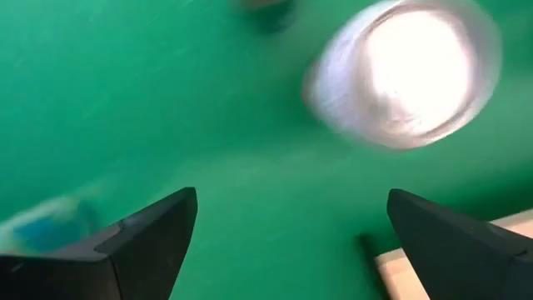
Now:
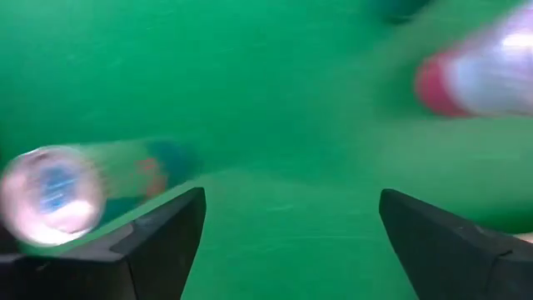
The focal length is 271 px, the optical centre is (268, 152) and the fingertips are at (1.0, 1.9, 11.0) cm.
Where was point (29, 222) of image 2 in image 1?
out of view
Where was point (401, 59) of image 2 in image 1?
[284, 72]
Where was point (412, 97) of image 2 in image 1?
[303, 108]
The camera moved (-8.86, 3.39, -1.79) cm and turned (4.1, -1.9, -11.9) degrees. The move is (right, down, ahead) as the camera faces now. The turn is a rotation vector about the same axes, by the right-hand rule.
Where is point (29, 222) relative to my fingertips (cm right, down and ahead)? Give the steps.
Match in image 1: out of view, so can't triangulate
Depth: about 14.6 cm
Right of the camera: about -13.1 cm
Down from the camera: about 3.8 cm
From the fingertips = (right, down, depth) - fingertips = (-13.1, 3.8, 14.6) - (1.0, 1.9, 11.0) = (-14.1, 1.9, 3.6) cm
Between the fingers? no
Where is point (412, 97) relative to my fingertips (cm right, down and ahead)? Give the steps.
Match in image 1: (303, 108)
Lens distortion: small
Corrected for the turn = (303, 108) rotated by (-4.1, 1.9, 11.9) degrees = (318, 136)
Parallax in x = 318 - 412 = -94 px
Pixels from centre = 318 - 268 = 50 px
Depth = (focal length * move right - pixels from centre * move ahead) / parallax = (271 * (-8.86) - 50 * (-1.79)) / (-94) = (-2401.06 - (-89.5)) / (-94) = -2311.56 / (-94) = 24.6 cm
Right of the camera: about 13.2 cm
Down from the camera: about -5.1 cm
From the fingertips = (right, down, depth) - fingertips = (13.2, -5.1, 24.6) - (1.0, 1.9, 11.0) = (12.2, -7.0, 13.6) cm
Between the fingers? no
